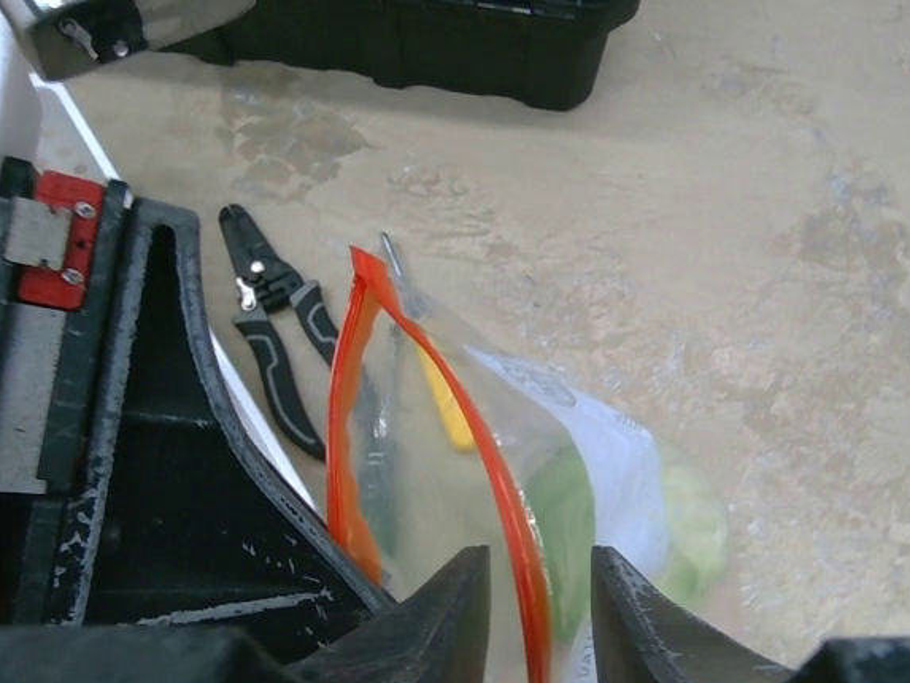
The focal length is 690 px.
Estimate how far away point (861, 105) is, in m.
0.507
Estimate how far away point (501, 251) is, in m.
0.446
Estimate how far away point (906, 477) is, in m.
0.425
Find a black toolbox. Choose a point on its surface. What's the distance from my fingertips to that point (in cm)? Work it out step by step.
Where the fingertips would meet: pixel (534, 560), depth ≈ 14.6 cm
Black toolbox: pixel (516, 48), depth ≈ 42.1 cm
Forward = object depth − fingertip depth = 42.1 − 14.6 = 27.5 cm
Right of the fingertips ≈ -1.5 cm
Down from the fingertips ≈ -24.6 cm
Distance = √(forward² + right² + down²) = √(27.5² + (-1.5)² + (-24.6)²) = 36.9 cm
